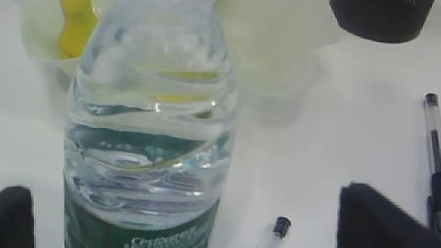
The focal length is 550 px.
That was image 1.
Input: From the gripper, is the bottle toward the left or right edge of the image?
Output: Left
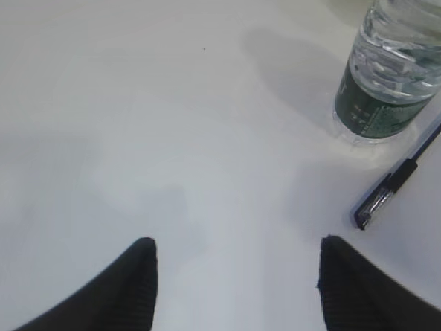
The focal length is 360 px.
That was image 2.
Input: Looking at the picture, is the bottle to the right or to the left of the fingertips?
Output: Right
